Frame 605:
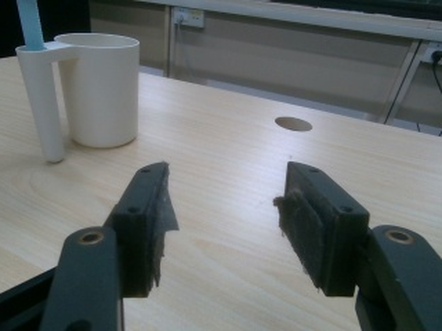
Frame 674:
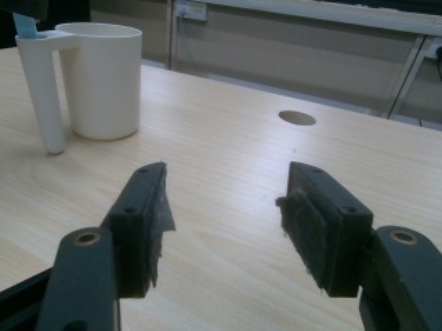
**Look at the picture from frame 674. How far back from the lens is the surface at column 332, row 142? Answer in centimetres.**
About 35.3 cm

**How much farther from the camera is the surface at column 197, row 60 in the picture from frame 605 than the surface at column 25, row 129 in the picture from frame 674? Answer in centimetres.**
138.5 cm

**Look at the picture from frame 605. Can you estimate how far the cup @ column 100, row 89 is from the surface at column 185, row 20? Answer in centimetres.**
About 145.2 cm

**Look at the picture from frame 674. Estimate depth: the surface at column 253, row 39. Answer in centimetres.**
About 153.2 cm

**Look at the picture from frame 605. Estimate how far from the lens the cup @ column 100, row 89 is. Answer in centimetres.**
About 25.5 cm

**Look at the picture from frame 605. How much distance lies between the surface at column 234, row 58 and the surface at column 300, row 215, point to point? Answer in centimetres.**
About 162.9 cm

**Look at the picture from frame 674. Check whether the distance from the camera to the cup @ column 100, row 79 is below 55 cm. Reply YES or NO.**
YES

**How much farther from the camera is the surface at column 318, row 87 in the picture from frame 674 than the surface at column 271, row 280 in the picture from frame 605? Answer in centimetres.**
138.5 cm

